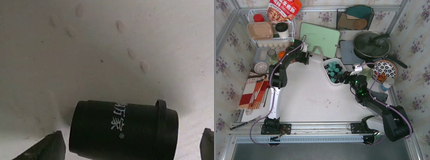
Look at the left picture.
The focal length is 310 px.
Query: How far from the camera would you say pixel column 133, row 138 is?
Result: In camera coordinates, pixel column 133, row 138 has a depth of 12.0 cm.
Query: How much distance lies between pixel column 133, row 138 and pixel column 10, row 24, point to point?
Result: Pixel column 133, row 138 and pixel column 10, row 24 sit about 6.4 cm from each other.
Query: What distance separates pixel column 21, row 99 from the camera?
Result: The estimated depth of pixel column 21, row 99 from the camera is 13.1 cm.
